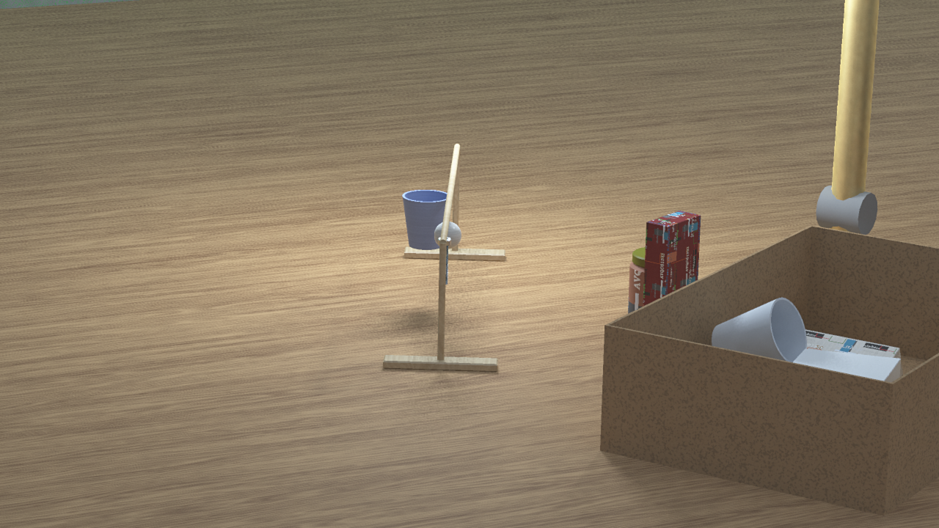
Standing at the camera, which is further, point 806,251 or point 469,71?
point 469,71

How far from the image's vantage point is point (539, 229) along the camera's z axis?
186.31 inches

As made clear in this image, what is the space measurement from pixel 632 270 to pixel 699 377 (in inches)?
25.19

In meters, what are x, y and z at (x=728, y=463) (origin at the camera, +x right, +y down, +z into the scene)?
(0.325, 0.251, 3.603)

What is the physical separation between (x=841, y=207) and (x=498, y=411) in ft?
2.586

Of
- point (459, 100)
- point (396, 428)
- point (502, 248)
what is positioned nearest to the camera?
point (396, 428)

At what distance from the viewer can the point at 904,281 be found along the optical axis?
160.59 inches

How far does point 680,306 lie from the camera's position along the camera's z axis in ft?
12.537

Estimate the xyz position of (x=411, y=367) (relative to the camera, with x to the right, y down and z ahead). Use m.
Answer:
(-0.080, 0.144, 4.004)

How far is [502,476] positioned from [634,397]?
20.2 cm

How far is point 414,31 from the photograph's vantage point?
6271 millimetres

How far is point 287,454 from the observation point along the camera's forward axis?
3.665m

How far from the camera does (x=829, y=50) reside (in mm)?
6178

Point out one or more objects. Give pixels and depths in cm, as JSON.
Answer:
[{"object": "cup", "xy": [423, 217], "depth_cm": 422.3}]

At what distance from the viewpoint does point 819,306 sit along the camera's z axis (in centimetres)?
416.2

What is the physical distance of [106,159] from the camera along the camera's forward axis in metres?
5.119

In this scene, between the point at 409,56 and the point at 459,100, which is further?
the point at 409,56

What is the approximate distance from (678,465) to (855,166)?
2.858 ft
